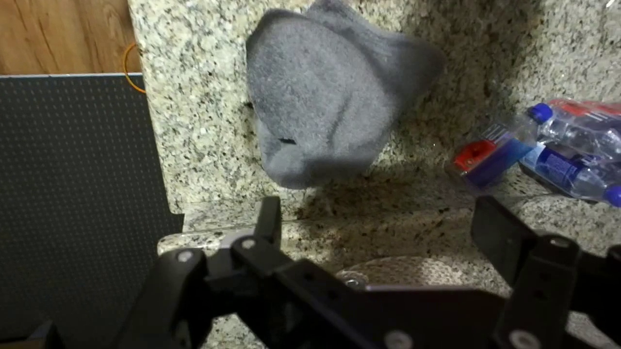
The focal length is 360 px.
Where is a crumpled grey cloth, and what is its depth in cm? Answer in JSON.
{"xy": [324, 97], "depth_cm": 37.6}
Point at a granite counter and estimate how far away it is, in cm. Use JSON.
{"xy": [204, 120], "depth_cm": 50.1}
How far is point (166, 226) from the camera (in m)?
1.59
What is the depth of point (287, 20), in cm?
36.9
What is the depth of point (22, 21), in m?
1.12
